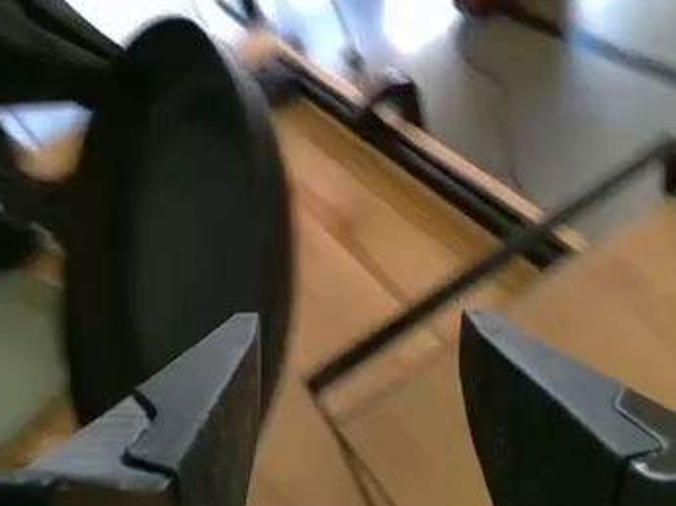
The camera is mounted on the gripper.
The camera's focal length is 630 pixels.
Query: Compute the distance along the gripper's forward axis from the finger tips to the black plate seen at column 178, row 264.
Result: 13.9 cm
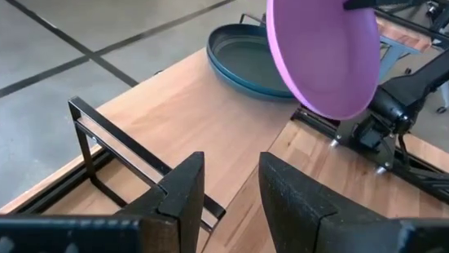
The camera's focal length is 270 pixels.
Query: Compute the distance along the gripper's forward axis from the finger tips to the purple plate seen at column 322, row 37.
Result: 24.3 cm
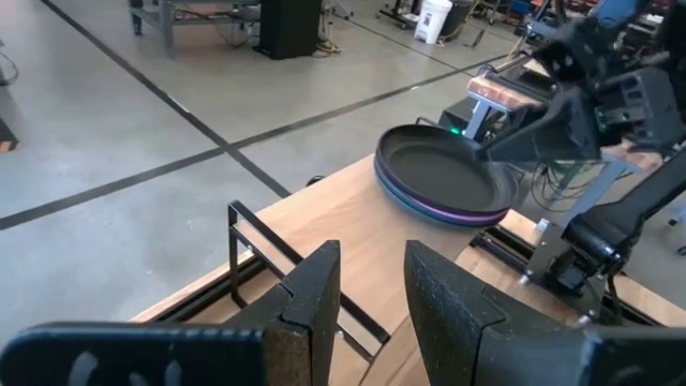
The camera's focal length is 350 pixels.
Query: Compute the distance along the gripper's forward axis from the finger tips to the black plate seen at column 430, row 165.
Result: 41.2 cm
